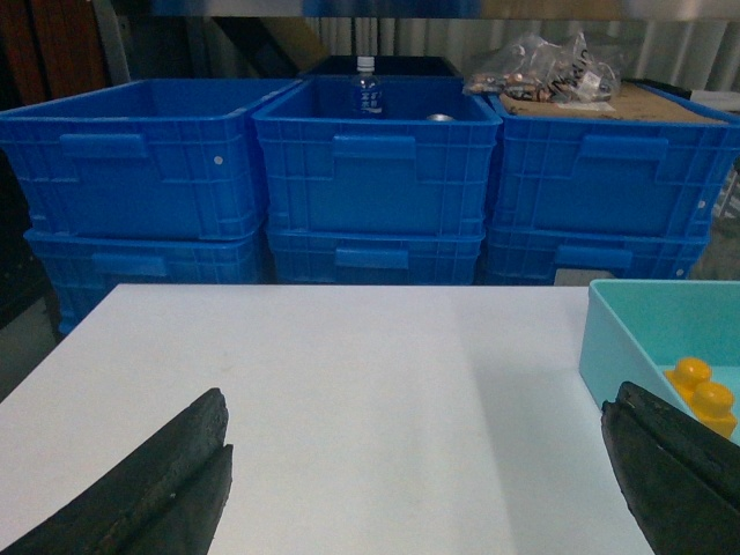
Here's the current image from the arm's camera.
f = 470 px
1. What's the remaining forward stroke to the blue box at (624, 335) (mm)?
Around 225 mm
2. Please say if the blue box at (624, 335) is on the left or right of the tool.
Right
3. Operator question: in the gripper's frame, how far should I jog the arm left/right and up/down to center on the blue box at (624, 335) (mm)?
188 mm to the right; 152 mm down
